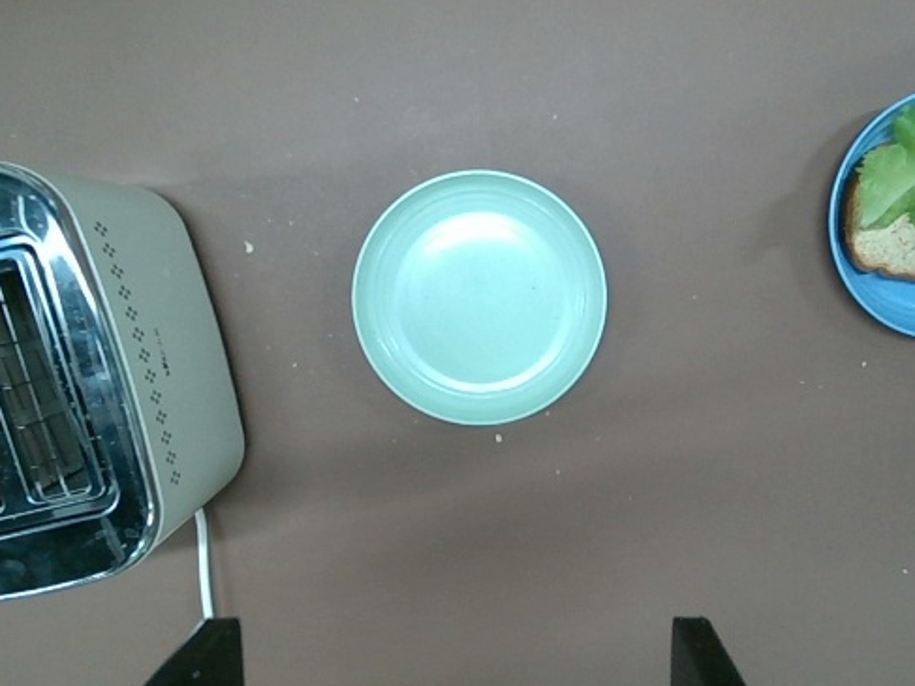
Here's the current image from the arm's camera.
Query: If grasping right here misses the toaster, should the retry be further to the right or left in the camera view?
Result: Left
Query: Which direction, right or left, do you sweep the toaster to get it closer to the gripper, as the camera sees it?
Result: Right
